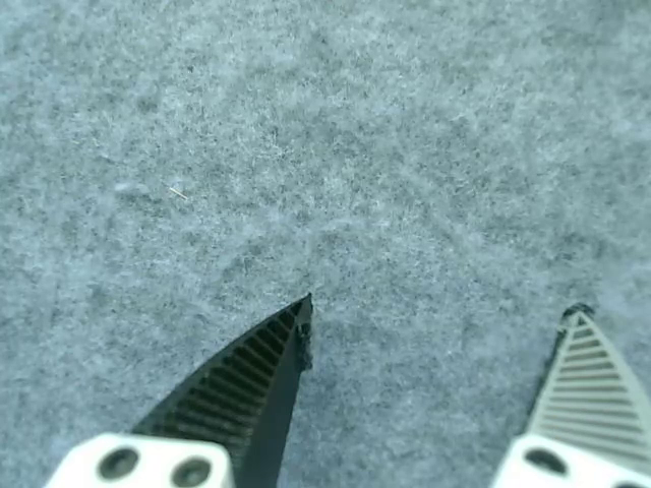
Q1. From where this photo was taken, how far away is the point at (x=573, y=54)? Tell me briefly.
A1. From where the picture was taken, the point at (x=573, y=54) is about 132 mm away.

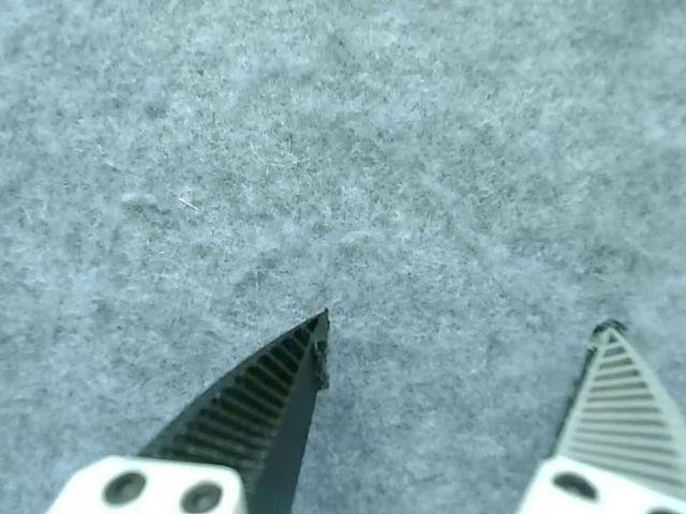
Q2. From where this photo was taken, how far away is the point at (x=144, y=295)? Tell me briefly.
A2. From where the picture was taken, the point at (x=144, y=295) is about 141 mm away.

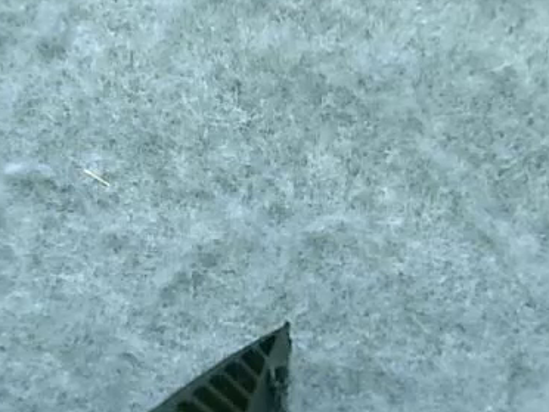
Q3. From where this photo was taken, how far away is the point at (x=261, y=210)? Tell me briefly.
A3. From where the picture was taken, the point at (x=261, y=210) is about 138 mm away.

